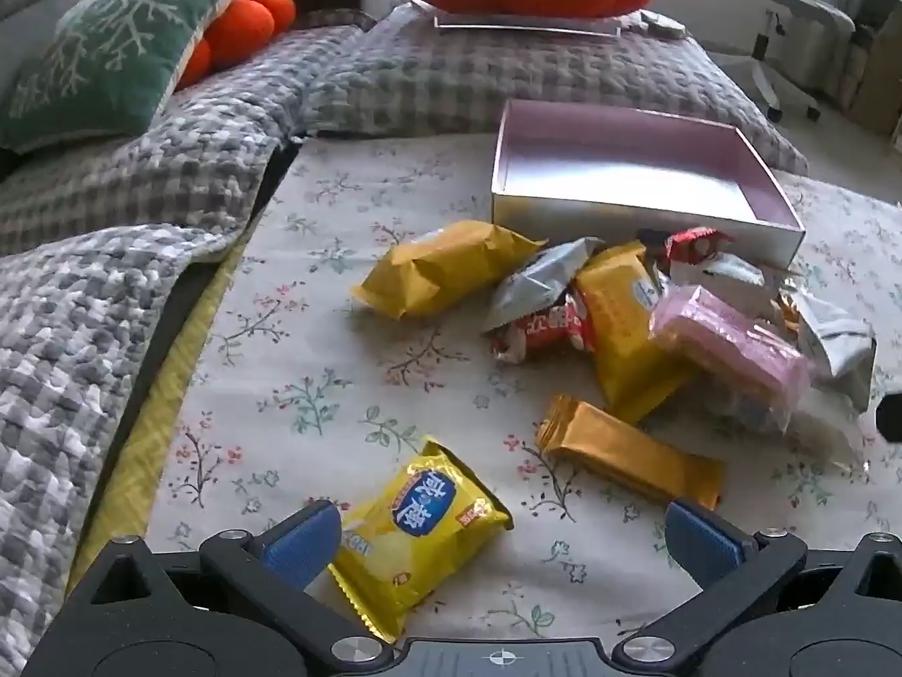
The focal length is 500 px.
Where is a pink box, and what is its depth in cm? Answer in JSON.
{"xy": [575, 171], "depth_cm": 43.9}
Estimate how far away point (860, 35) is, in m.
1.382
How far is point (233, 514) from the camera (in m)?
0.232
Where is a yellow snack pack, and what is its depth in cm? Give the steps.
Location: (404, 541)
Edge pixels: (373, 500), (446, 576)
Size in pixels = √((446 - 373)² + (576 - 500)²) = 105 px
Actual size ≈ 4.8 cm
Distance = focal length · actual size / size in pixels = 500 · 4.8 / 105 = 22.9 cm
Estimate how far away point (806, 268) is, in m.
0.379
